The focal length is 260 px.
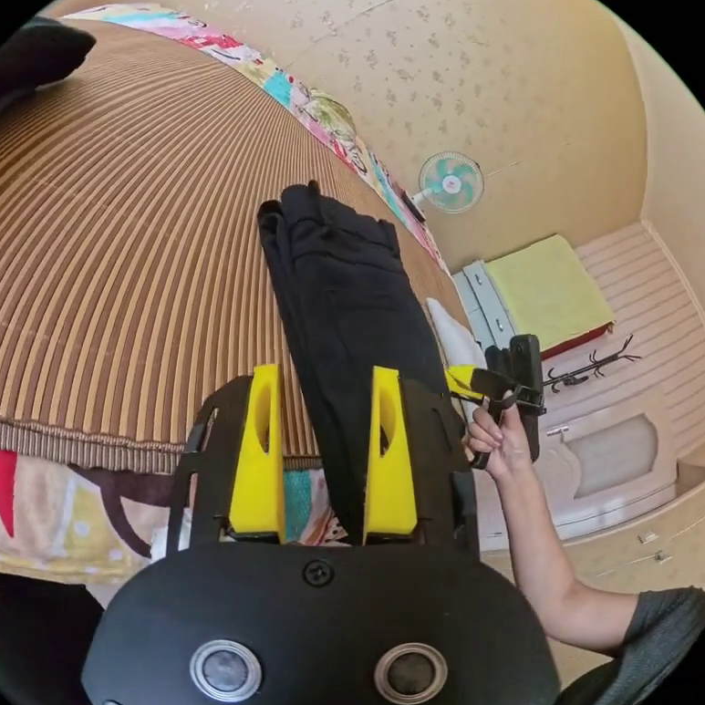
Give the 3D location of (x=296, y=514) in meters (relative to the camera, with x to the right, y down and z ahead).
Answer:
(-0.039, 0.117, 0.160)

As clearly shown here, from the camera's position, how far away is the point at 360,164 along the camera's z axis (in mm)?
879

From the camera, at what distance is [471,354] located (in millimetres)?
676

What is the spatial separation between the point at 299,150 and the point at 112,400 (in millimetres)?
572

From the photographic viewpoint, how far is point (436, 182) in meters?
1.248

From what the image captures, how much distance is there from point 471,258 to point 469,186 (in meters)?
1.033

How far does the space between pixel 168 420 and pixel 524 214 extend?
8.145 feet

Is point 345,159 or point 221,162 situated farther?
point 345,159

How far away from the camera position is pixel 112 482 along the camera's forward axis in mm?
75

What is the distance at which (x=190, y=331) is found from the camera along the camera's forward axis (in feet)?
0.457

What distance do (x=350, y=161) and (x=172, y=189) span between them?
84.5cm

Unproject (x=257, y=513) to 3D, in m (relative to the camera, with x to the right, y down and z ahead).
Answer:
(-0.025, 0.043, 0.059)

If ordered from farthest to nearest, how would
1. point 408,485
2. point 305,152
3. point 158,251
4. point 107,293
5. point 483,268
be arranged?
point 483,268, point 305,152, point 158,251, point 107,293, point 408,485

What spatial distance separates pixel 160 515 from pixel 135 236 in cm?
17.2

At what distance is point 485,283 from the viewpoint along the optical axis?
2040 millimetres

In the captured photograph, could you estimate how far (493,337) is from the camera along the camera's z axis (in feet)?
6.207

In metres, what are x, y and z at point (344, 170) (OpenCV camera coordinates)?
(-0.014, -0.519, 0.636)

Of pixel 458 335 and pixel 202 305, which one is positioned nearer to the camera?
pixel 202 305

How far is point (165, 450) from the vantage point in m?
0.100

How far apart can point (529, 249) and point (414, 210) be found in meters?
1.414

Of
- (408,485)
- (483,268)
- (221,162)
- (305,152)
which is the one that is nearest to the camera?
(408,485)

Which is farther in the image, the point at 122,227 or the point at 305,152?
the point at 305,152

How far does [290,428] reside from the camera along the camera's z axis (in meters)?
0.176
